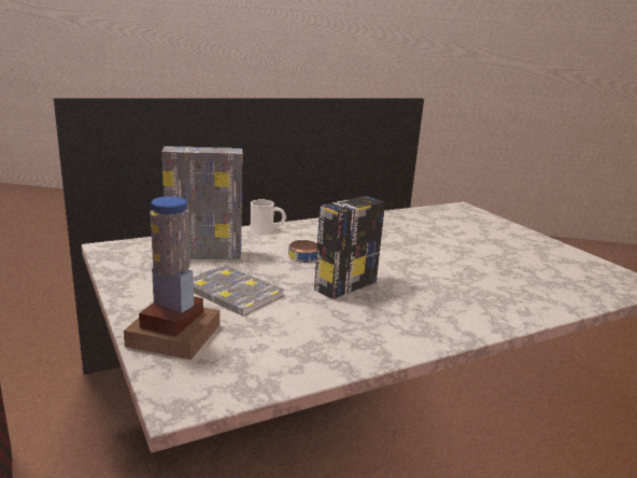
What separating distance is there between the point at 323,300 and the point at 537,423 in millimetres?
1067

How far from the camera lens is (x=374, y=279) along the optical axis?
1361 millimetres

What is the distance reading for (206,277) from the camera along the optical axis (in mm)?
1298

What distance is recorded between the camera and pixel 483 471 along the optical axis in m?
1.644

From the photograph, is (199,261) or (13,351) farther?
(13,351)

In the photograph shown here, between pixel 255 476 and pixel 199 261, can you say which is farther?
pixel 255 476

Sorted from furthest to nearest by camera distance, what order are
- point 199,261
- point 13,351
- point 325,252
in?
point 13,351 > point 199,261 > point 325,252

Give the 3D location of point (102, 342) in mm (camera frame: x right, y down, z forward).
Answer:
(-768, 370, 1952)

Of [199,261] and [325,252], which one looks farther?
[199,261]

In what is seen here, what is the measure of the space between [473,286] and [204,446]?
0.936 m

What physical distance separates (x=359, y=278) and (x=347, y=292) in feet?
0.160

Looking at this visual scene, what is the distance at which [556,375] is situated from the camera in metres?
2.153

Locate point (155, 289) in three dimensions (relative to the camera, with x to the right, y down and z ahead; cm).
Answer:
(-30.9, 9.5, 104.0)

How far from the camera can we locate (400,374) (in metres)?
1.024

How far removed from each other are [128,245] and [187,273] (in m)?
0.550

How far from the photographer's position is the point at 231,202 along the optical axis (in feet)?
4.572

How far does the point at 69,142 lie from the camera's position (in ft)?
5.517

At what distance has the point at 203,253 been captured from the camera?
143.0cm

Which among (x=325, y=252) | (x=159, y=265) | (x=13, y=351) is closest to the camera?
(x=159, y=265)

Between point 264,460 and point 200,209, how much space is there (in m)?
0.780

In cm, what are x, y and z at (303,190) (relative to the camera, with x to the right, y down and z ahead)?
(-5.6, -18.9, 213.4)

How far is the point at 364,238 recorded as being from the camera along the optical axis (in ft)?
4.204

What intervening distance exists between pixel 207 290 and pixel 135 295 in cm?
16.0
